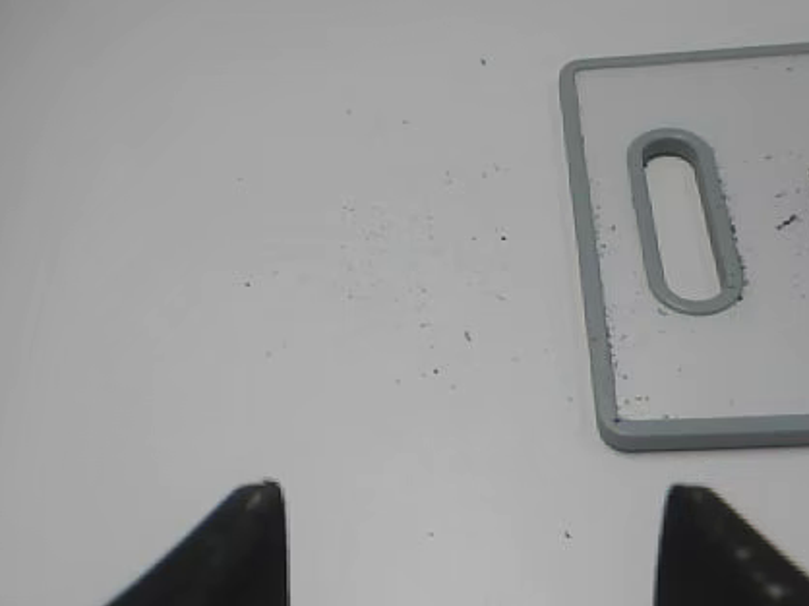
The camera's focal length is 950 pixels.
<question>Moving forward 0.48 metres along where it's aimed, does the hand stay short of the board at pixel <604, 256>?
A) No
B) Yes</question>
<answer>A</answer>
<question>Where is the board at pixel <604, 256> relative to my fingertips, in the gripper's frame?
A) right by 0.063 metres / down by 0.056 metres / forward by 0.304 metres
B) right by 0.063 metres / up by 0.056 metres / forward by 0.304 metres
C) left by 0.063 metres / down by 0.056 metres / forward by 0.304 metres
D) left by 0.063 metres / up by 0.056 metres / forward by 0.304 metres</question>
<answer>A</answer>
